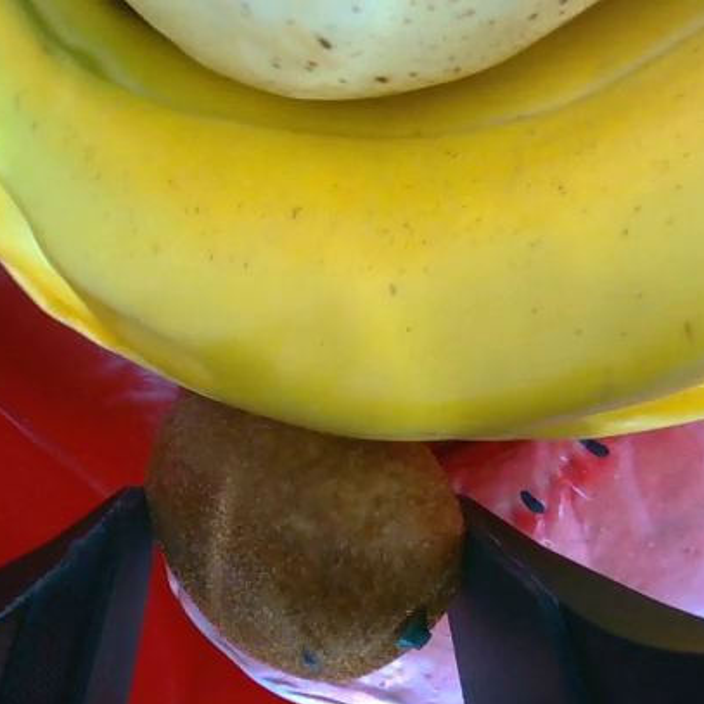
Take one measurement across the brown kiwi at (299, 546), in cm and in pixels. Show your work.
True span ≈ 5.8 cm
Opposite edges: (152, 514), (458, 581)
Span in the image = √((458 - 152)² + (581 - 514)²) = 313 px
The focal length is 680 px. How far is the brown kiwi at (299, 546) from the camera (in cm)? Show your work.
Depth = focal length × true span / span in the image = 680 × 5.8 / 313 = 12.6 cm
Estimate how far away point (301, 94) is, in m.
0.08
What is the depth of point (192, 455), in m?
0.12
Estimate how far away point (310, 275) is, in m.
0.08
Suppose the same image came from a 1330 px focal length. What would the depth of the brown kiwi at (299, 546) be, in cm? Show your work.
Depth = focal length × true span / span in the image = 1330 × 5.8 / 313 = 24.6 cm
